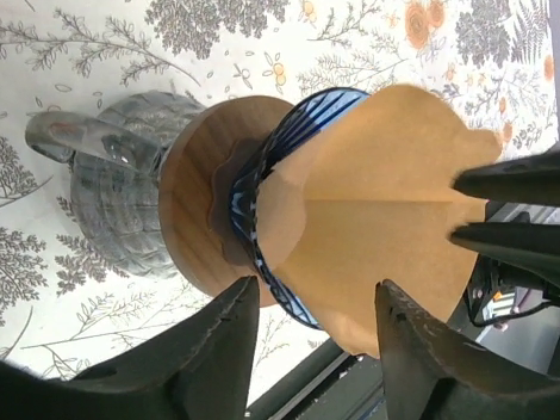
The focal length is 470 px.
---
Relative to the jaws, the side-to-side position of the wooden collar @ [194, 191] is 5.0 cm left.
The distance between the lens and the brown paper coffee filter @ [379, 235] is 18.2 cm.
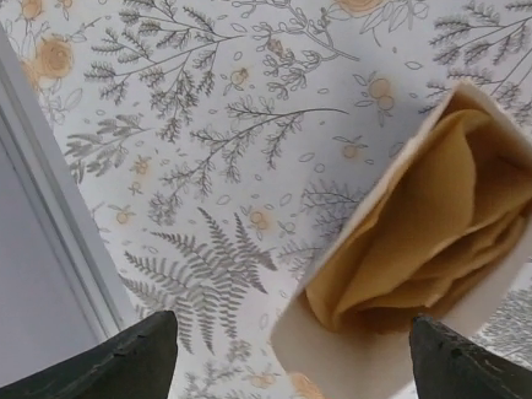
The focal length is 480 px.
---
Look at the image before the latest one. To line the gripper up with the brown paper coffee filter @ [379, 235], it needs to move 2.4 cm right.
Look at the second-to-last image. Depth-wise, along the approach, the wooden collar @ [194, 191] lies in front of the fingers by 5.2 cm.
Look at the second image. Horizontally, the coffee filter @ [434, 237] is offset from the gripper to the right.
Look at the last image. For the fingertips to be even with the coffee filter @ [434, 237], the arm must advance 6.0 cm.
